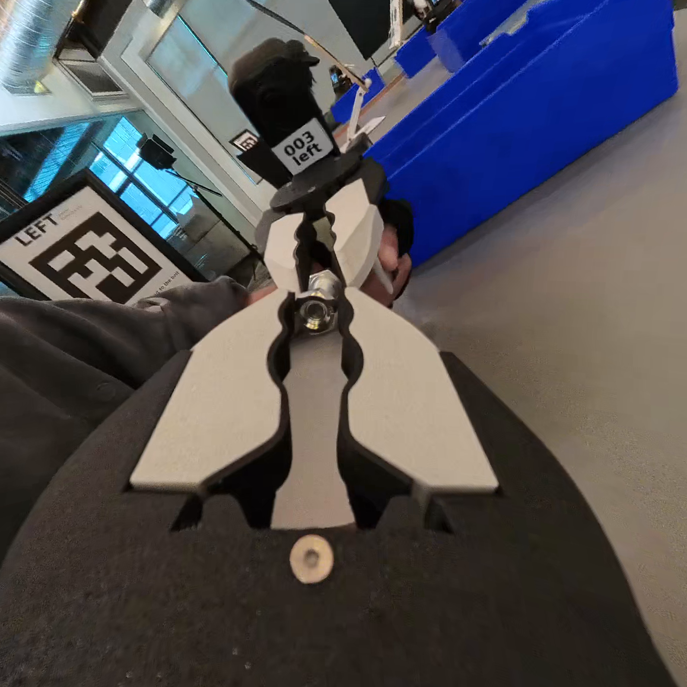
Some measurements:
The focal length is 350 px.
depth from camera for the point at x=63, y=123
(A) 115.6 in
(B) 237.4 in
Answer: A
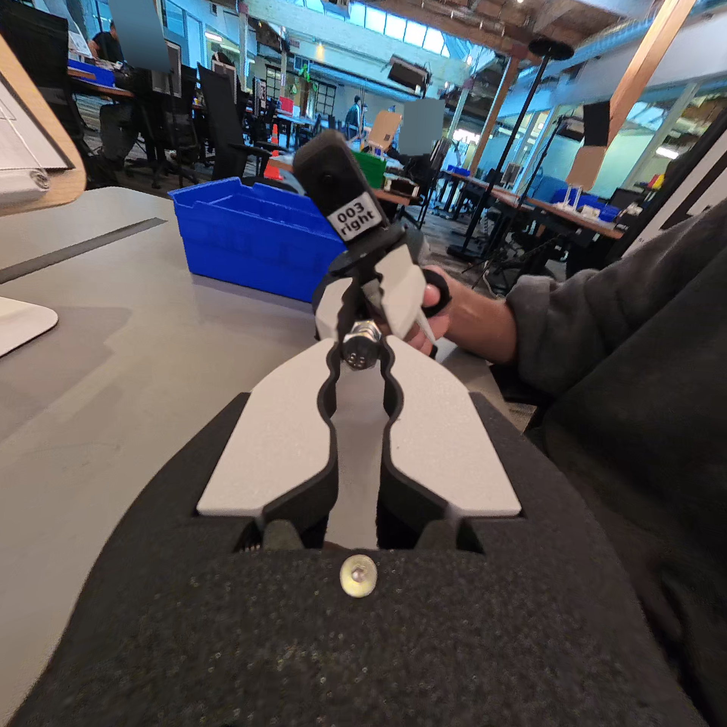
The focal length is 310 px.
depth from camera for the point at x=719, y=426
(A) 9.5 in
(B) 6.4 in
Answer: A
